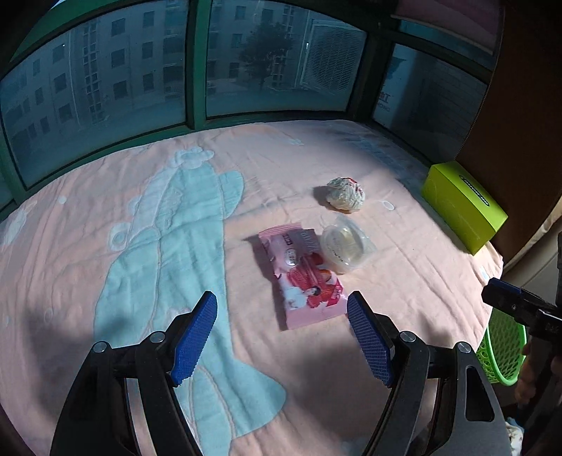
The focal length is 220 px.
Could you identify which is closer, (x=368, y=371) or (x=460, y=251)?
(x=368, y=371)

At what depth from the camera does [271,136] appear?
0.501 m

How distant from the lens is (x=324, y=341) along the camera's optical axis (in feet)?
0.696

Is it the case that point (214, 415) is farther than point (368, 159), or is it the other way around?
point (368, 159)

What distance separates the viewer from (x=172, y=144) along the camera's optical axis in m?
0.434

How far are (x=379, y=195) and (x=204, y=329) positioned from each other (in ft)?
1.348

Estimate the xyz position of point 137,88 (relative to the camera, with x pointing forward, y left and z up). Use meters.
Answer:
(0.343, 0.348, 0.368)

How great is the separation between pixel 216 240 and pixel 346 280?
17.9 cm

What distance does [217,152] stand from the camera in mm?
426

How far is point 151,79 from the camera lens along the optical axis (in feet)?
1.136

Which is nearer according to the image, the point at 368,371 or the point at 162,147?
the point at 368,371

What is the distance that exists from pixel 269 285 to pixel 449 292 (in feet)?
0.959

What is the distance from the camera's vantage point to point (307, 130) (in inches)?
22.22

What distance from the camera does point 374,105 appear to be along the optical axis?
711mm

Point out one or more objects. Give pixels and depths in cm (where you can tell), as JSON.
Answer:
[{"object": "clear plastic cup", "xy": [346, 251]}, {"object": "pink snack wrapper", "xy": [304, 277], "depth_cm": 24.7}, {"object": "crumpled white paper ball", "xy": [346, 194], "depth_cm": 32.8}, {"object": "pink blanket", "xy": [105, 246], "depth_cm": 24.4}, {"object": "lime green box", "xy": [464, 205], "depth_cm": 32.7}]

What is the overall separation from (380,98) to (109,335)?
1.255 m

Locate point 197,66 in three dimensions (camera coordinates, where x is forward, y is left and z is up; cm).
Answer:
(36.8, 20.0, 41.7)

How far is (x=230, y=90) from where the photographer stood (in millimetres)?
489
